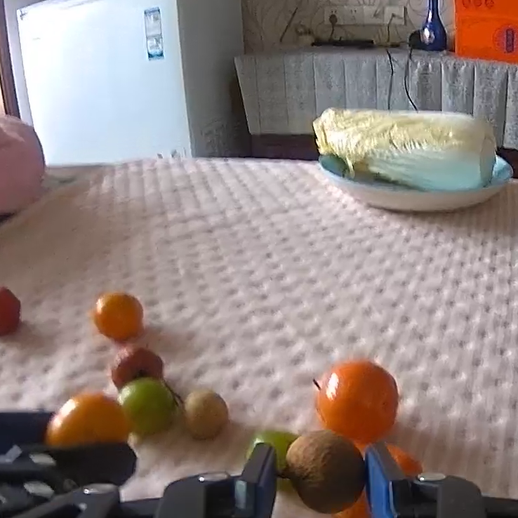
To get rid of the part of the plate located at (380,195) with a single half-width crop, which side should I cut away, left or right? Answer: Right
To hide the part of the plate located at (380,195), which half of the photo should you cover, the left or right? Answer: Right
